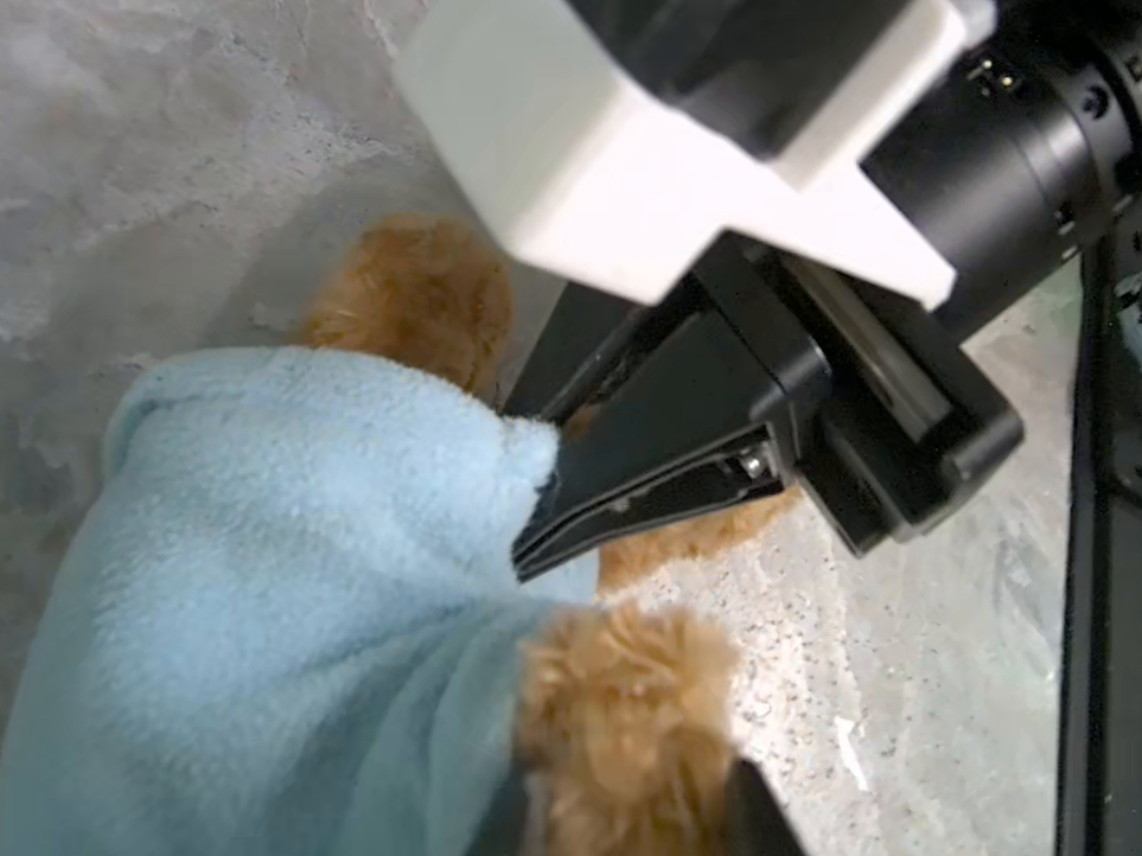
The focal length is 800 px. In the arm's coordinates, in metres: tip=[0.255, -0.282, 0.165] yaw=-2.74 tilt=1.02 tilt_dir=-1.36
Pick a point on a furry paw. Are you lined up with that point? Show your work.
Furry paw: pixel (625, 749)
Spot straight below the gripper: (624, 798)
Gap right in the image ≈ -0.004 m
Gap up in the image ≈ 0.004 m
Image right, in the arm's axes = (cos(yaw), sin(yaw)) = (cos(-2.74), sin(-2.74)) = (-0.920, -0.391)
Image up, in the arm's axes = (-sin(yaw), cos(yaw)) = (0.391, -0.920)
Move = gap right * image right + gap up * image up = -0.004 * (-0.920, -0.391) + 0.004 * (0.391, -0.920) = (0.005, -0.002) m
New position = tip + move = (0.255, -0.282) + (0.005, -0.002) = (0.260, -0.284) m
Distance to move = sqrt(0.005^2 + (-0.002)^2) = 0.005 m
Lined up (within 0.02 m)? 0.005 < 0.02, so yes
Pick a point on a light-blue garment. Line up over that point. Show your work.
Light-blue garment: pixel (272, 639)
Spot straight below the gripper: (624, 798)
Gap right in the image ≈ -0.045 m
Gap up in the image ≈ 0.022 m
Image right, in the arm's axes = (cos(yaw), sin(yaw)) = (cos(-2.74), sin(-2.74)) = (-0.920, -0.391)
Image up, in the arm's axes = (-sin(yaw), cos(yaw)) = (0.391, -0.920)
Move = gap right * image right + gap up * image up = -0.045 * (-0.920, -0.391) + 0.022 * (0.391, -0.920) = (0.050, -0.003) m
New position = tip + move = (0.255, -0.282) + (0.050, -0.003) = (0.305, -0.285) m
Distance to move = sqrt(0.050^2 + (-0.003)^2) = 0.050 m
Already lined up (within 0.02 m)? 0.050 >= 0.02, so no
